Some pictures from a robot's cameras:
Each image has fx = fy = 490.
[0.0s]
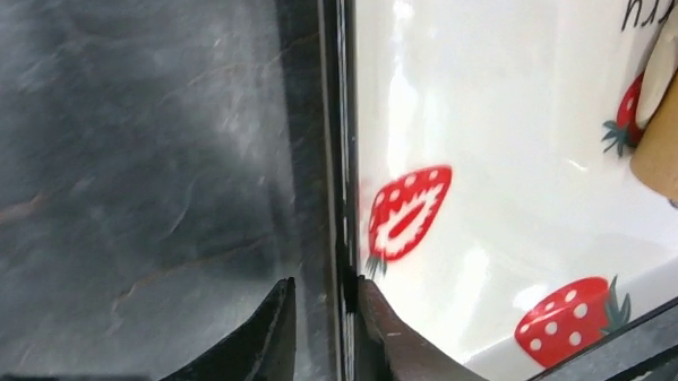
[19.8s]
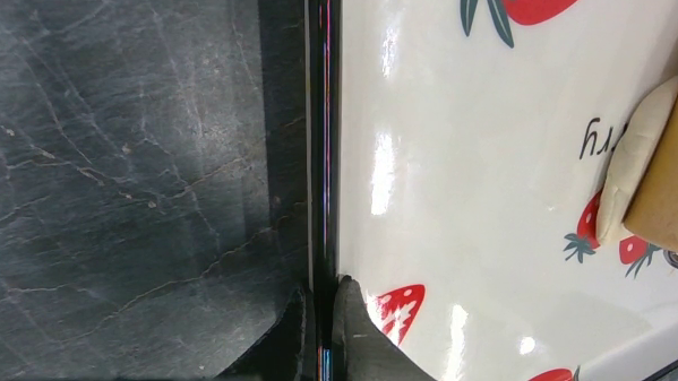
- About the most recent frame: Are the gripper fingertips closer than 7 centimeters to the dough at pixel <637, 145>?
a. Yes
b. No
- b.
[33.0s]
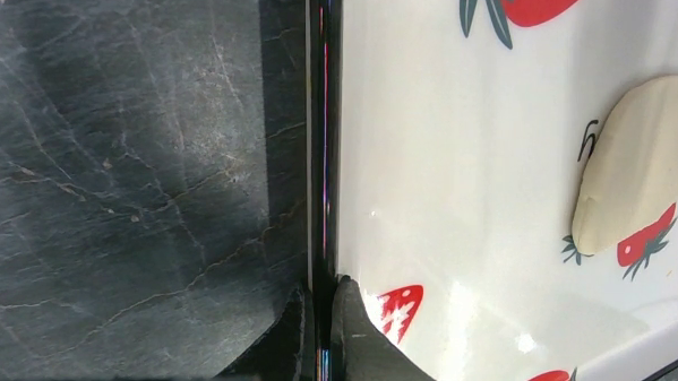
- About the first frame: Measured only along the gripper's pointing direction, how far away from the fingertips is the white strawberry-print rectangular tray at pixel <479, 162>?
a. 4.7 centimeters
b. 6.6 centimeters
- a.
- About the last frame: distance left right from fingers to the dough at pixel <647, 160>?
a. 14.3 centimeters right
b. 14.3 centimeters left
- a.
